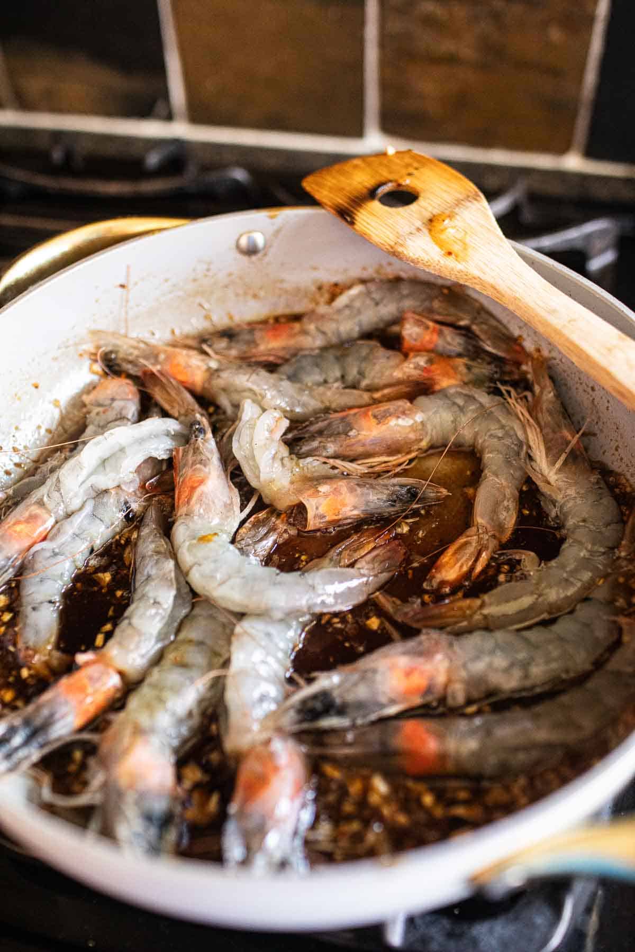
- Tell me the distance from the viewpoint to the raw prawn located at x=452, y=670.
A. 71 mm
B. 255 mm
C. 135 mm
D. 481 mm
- D
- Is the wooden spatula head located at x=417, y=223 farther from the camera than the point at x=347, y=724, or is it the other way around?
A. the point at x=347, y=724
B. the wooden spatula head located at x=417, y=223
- B
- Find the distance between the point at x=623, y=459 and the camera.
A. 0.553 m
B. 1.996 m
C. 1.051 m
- A
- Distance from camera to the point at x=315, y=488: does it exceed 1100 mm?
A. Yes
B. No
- B
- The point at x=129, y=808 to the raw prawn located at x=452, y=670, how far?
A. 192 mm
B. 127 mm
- B
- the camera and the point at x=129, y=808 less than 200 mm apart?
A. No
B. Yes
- A
